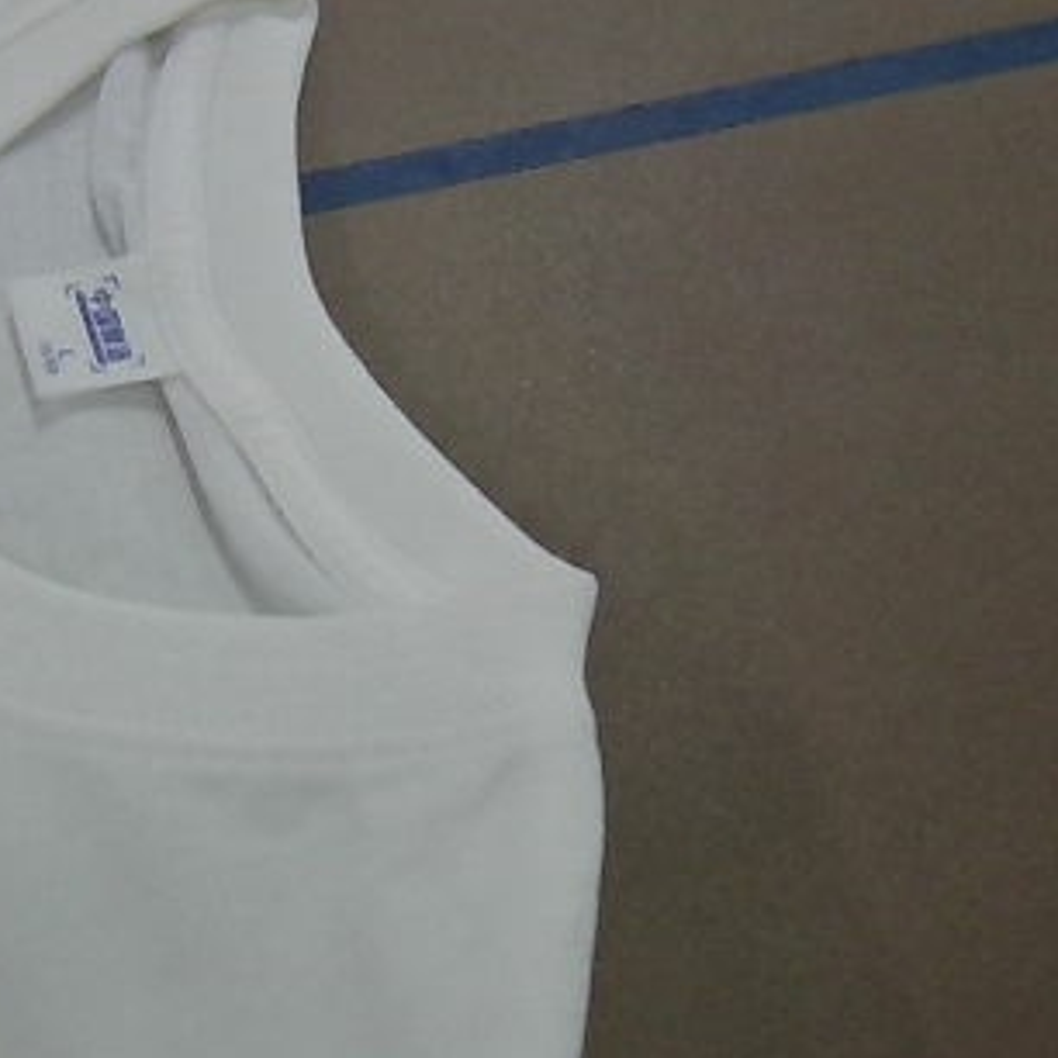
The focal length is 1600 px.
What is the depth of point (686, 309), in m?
0.279
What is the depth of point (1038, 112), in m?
0.293
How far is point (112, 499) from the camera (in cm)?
26.7
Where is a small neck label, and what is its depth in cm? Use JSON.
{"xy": [88, 326], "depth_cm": 28.1}
